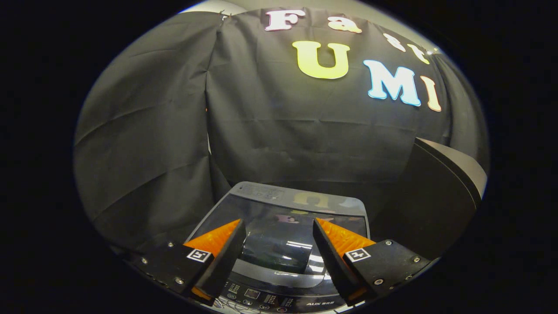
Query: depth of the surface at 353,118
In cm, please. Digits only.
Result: 47.6
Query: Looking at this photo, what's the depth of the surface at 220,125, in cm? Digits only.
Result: 53.8
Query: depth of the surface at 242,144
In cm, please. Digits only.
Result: 58.4
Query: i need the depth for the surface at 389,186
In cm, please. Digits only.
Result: 52.4
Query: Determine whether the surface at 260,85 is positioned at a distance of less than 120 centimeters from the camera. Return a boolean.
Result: true
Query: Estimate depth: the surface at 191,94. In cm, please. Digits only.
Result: 44.4
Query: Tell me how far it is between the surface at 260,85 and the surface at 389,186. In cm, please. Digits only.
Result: 76.3
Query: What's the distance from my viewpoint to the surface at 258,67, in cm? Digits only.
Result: 45.5
